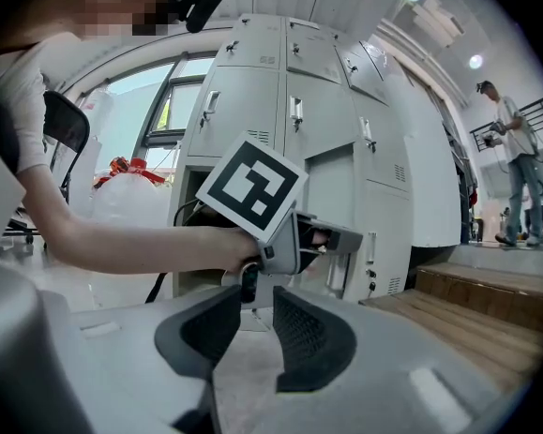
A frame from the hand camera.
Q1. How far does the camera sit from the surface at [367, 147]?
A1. About 440 mm

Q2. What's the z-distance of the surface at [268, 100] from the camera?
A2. About 403 mm

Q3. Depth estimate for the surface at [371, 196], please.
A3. About 431 mm

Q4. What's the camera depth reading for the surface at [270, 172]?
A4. About 103 mm

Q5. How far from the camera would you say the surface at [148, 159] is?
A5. About 1060 mm

